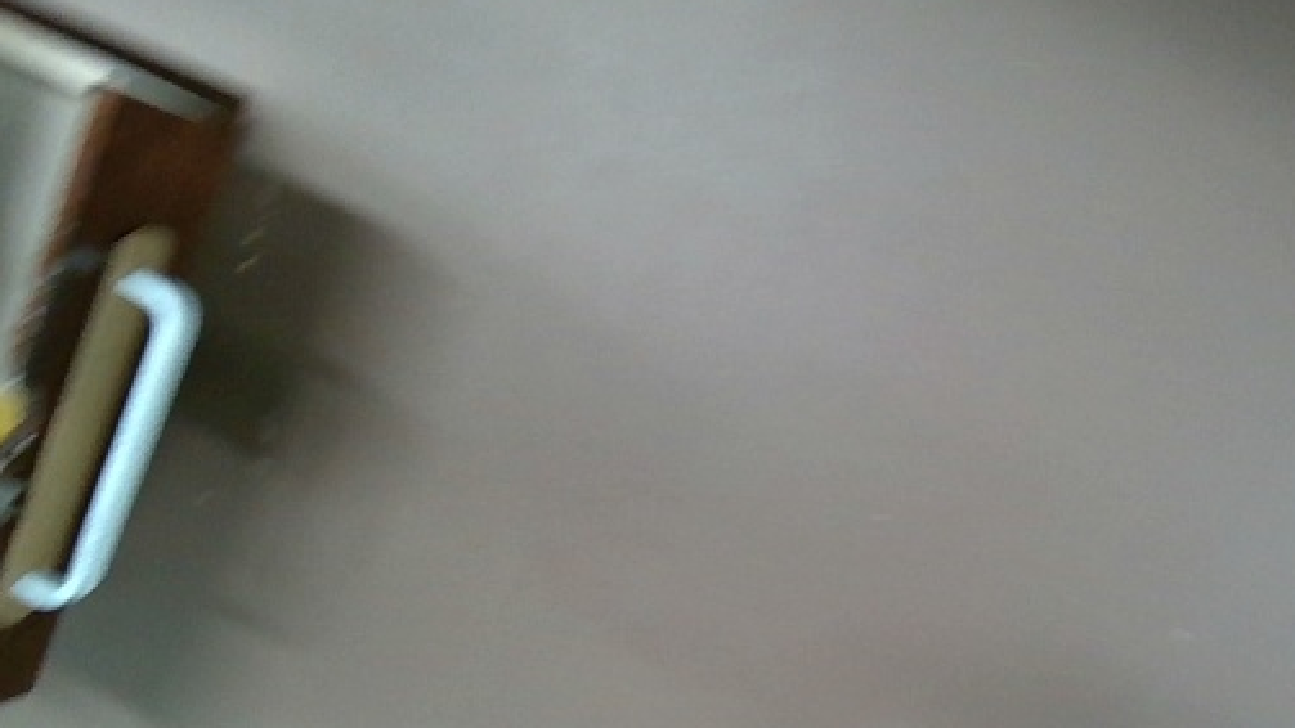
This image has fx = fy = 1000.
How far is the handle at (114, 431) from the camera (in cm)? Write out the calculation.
Physical size: about 17.5 cm
Endpoints: (55, 608), (167, 279)
Apparent size = sqrt((167 - 55)^2 + (608 - 279)^2) = 348 px
Depth = focal length * physical size / apparent size = 1000 * 17.5 / 348 = 50.3 cm
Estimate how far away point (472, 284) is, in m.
0.59
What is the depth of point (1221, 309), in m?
0.52
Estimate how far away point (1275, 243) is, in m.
0.52
